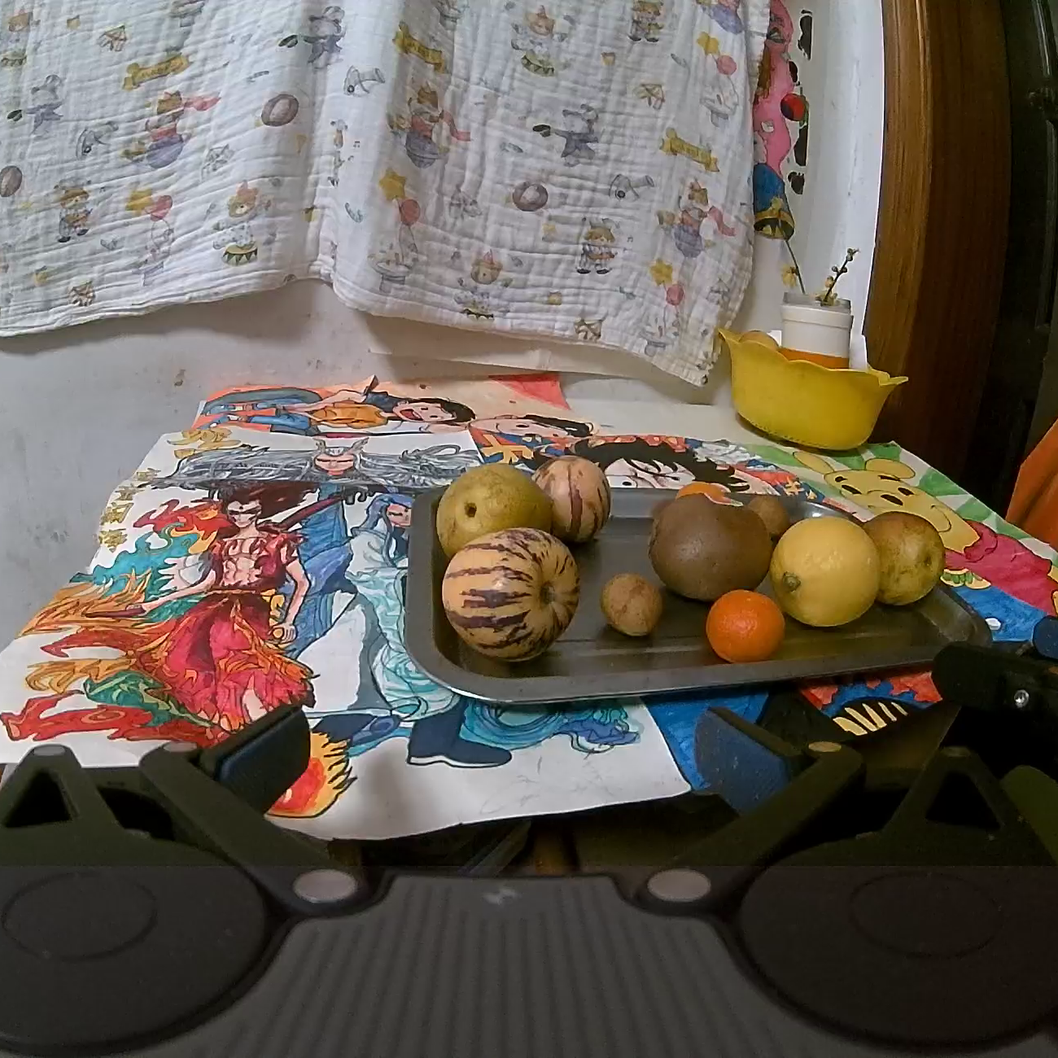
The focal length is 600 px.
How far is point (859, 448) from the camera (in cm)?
59.6
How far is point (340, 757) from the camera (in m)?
0.184
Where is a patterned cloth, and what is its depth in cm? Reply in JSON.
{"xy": [333, 163], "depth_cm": 46.1}
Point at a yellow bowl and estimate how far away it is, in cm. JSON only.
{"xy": [806, 400], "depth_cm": 53.8}
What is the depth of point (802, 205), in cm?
60.0
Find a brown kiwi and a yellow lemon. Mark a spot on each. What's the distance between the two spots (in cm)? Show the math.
Brown kiwi: at (708, 548), depth ≈ 26.8 cm
Yellow lemon: at (824, 572), depth ≈ 24.9 cm
Difference in the image plane ≈ 5.3 cm
Depth difference = 26.8 − 24.9 = 1.9 cm
Distance = √(difference in the image plane² + depth difference²) = √(5.3² + 1.9²) = 5.6 cm
